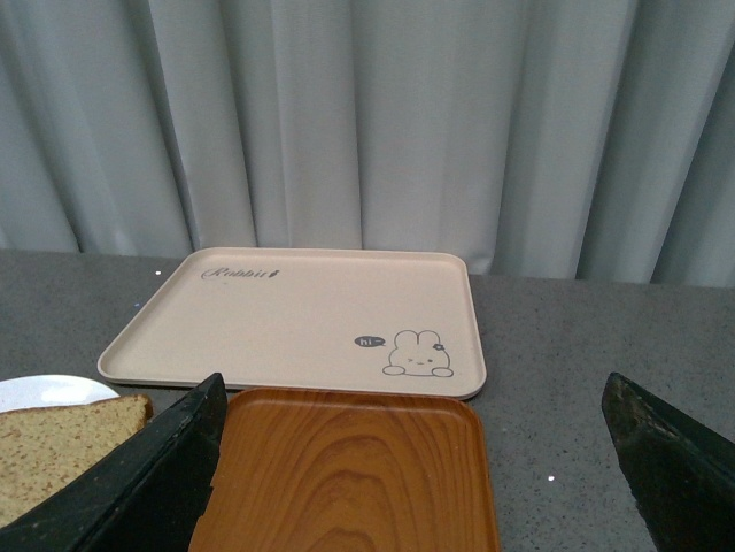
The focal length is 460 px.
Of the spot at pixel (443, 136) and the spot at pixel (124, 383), the spot at pixel (124, 383) is lower.
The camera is 31.1 cm above the table.
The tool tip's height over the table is 23.8 cm.
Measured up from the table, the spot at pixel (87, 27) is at 29.0 cm.
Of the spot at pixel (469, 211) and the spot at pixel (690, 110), the spot at pixel (469, 211) is lower.
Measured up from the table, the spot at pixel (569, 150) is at 15.8 cm.
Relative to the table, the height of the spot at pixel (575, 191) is 11.0 cm.
